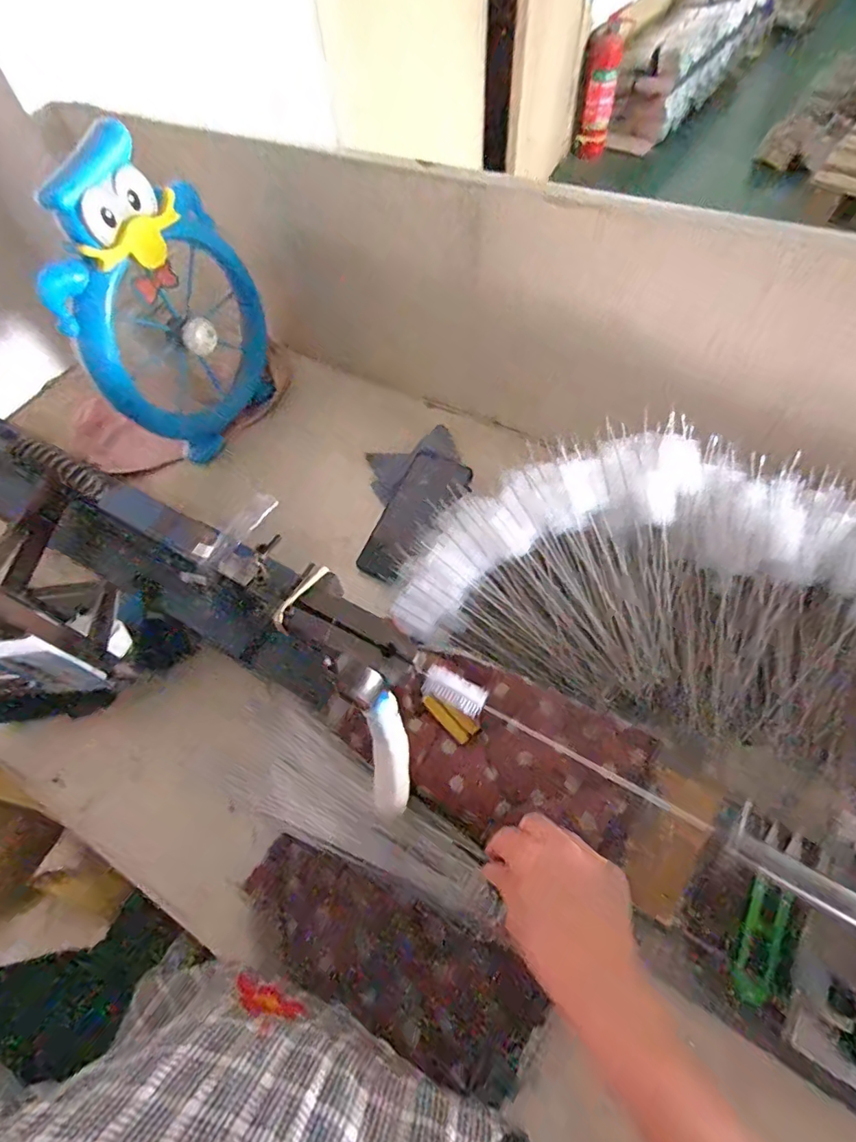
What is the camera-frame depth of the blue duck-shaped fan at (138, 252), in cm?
58.5
